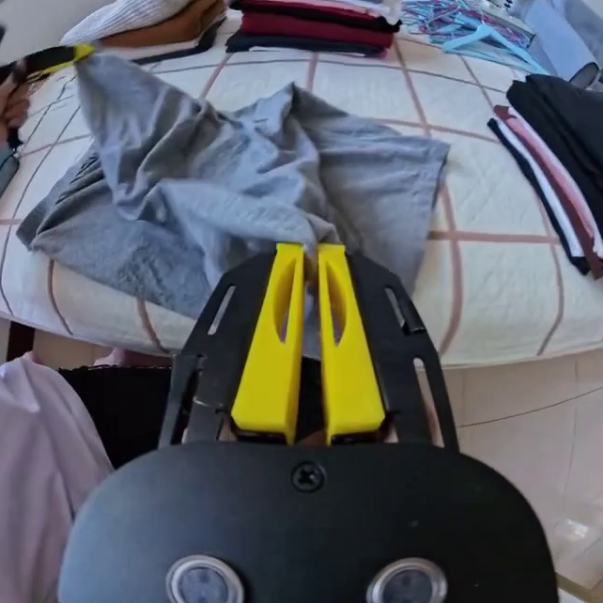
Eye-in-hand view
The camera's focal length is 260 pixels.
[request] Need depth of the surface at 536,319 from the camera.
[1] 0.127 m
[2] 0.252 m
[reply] 2
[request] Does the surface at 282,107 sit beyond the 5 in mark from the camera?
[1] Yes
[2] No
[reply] 1
